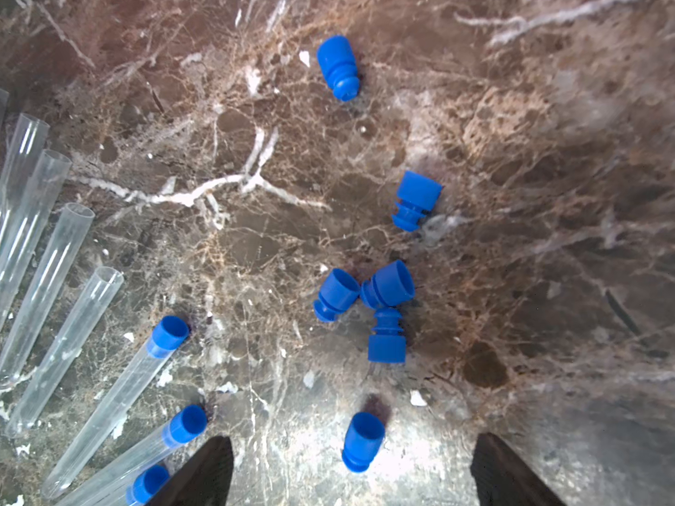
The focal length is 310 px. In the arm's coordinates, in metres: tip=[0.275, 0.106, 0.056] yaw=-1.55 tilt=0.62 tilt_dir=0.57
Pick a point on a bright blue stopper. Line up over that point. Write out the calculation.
Bright blue stopper: at (366, 432)
Spot straight below the gripper: (385, 402)
Error right in the picture ≈ -0.005 m
Error up in the picture ≈ -0.009 m
Picture right, in the arm's axes = (cos(yaw), sin(yaw)) = (cos(-1.55), sin(-1.55)) = (0.021, -1.000)
Picture up, in the arm's axes = (-sin(yaw), cos(yaw)) = (1.000, 0.021)
Move = error right · picture right + error up · picture up = -0.005 · (0.021, -1.000) + (-0.009) · (1.000, 0.021) = (-0.009, 0.005) m
New position = tip + move = (0.275, 0.106) + (-0.009, 0.005) = (0.266, 0.111) m
Distance to move = √((-0.009)² + 0.005²) = 0.010 m
Lined up already (within 0.02 m)? 0.010 < 0.02, so yes
